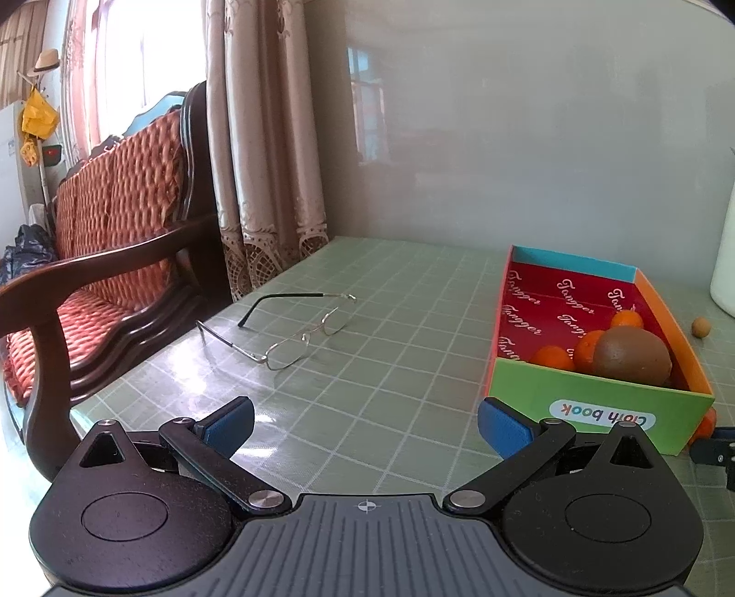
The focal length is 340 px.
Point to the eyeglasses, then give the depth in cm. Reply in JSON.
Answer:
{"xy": [299, 331], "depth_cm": 34.1}

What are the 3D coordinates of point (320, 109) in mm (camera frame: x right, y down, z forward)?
(-91, -410, 589)

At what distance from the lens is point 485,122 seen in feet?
1.553

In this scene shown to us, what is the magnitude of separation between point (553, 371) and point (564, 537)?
0.484 ft

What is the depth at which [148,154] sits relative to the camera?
0.668m

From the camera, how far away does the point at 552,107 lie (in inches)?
16.13

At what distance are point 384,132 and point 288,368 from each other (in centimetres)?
47.6

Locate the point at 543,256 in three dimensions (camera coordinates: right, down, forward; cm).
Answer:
(20.7, -7.1, 36.0)

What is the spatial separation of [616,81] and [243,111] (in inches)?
24.67

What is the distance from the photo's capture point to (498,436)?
0.113m

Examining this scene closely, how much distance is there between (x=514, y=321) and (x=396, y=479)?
0.217 metres

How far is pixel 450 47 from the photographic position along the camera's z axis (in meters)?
0.432

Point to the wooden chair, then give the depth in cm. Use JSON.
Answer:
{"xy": [115, 256], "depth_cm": 46.3}

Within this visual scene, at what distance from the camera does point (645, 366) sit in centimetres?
16.6

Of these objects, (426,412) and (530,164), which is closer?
(426,412)

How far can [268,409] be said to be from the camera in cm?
24.3

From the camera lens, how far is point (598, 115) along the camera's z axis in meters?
0.376

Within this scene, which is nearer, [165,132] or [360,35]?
[360,35]

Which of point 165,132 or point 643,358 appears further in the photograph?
point 165,132
